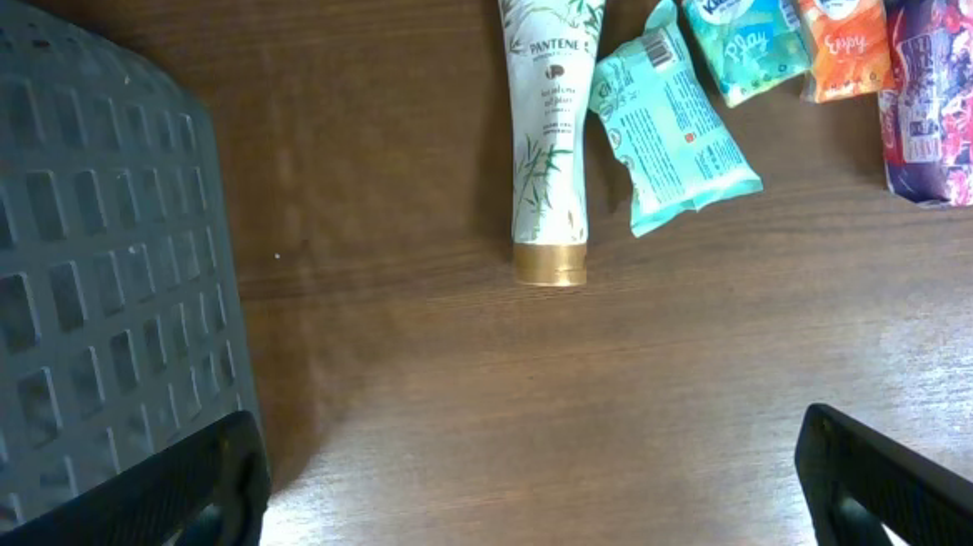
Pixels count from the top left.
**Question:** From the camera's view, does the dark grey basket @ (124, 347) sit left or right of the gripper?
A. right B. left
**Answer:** B

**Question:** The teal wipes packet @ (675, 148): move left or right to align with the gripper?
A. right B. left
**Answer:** B

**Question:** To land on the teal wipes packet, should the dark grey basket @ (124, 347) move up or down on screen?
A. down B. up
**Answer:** B

